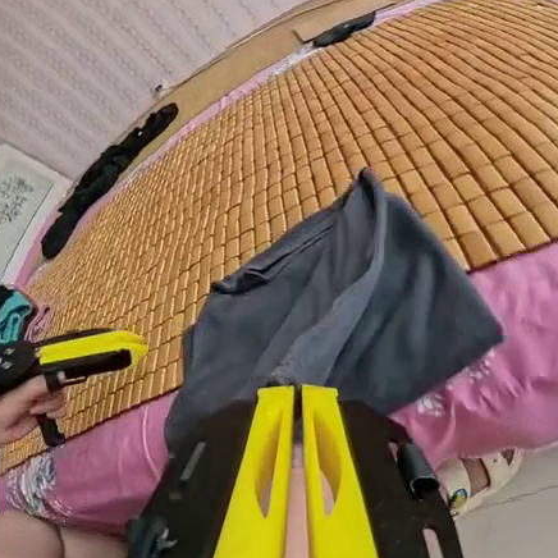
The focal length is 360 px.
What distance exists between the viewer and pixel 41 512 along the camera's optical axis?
1.570ft

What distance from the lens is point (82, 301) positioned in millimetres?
736

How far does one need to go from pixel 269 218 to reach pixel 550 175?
313mm

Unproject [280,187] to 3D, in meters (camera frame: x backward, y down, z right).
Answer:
(-0.492, -0.125, 0.002)

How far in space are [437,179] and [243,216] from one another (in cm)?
25.7

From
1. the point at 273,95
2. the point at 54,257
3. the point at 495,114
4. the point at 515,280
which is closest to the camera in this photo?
the point at 515,280

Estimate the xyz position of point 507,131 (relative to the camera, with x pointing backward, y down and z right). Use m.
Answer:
(-0.327, -0.170, 0.230)

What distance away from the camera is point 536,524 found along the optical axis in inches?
16.36

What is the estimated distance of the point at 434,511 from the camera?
0.202 ft

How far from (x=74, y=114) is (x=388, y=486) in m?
2.268

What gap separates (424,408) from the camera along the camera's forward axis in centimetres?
24.6

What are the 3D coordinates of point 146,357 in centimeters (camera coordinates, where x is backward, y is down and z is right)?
(-44.8, 9.6, -17.6)

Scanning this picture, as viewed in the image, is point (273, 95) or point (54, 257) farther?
point (54, 257)

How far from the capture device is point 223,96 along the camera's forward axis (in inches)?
40.21

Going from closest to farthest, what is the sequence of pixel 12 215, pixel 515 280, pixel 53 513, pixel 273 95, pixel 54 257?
1. pixel 515 280
2. pixel 53 513
3. pixel 273 95
4. pixel 54 257
5. pixel 12 215

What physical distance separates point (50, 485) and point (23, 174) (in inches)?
75.48

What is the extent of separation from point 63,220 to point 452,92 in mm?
1308

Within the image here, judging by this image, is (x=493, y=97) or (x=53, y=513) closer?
(x=493, y=97)

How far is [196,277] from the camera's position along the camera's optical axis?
0.478 m

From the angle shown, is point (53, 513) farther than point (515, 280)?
Yes

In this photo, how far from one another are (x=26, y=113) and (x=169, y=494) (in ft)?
7.694

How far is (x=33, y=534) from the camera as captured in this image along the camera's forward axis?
17.73 inches

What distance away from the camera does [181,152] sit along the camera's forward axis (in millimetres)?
886
